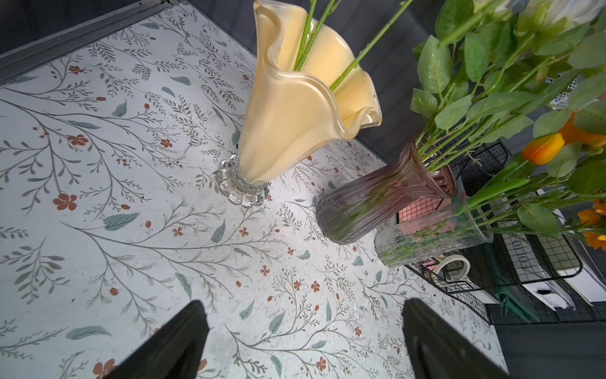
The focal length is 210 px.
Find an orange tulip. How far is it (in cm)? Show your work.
Position in the image: (543, 147)
Opposite edges: (538, 138), (549, 161)
Size in the image = sqrt((549 - 538)**2 + (161 - 138)**2) = 25 px
Physical size ~ 3.6 cm
Depth = focal length * physical size / size in the image = 210 * 3.6 / 25 = 30.2 cm
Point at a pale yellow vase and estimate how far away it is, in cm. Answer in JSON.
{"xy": [300, 116], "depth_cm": 18.8}
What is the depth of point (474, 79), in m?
0.254
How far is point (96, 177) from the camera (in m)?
0.248
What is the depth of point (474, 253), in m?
0.566
